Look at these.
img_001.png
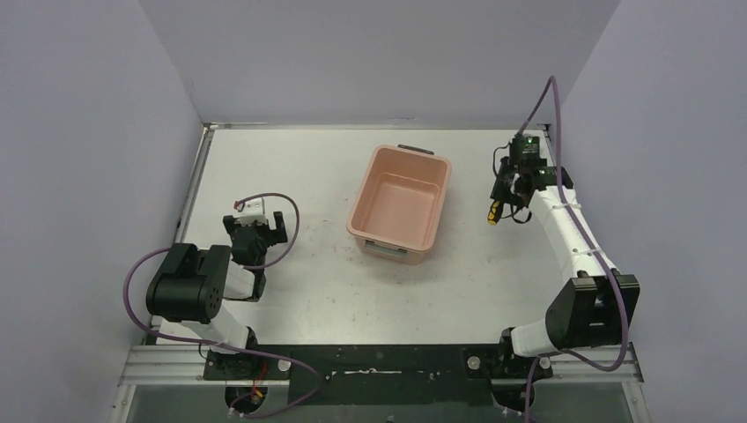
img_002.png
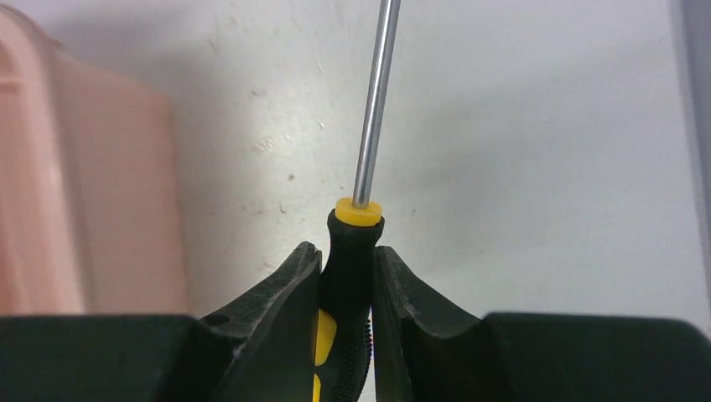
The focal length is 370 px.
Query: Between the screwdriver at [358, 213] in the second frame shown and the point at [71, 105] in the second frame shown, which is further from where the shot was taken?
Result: The point at [71, 105] in the second frame shown is the farther one.
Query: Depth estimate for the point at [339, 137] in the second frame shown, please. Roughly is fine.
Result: 30 cm or so.
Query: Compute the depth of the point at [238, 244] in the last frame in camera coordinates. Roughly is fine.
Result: It's roughly 32 cm from the lens.
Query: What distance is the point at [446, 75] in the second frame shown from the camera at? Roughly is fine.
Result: Roughly 28 cm from the viewpoint.
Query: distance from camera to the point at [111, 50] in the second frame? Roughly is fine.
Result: 30 cm.
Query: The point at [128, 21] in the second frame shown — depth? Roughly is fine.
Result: Maybe 29 cm.
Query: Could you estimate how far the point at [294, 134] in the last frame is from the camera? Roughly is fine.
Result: About 30 cm.
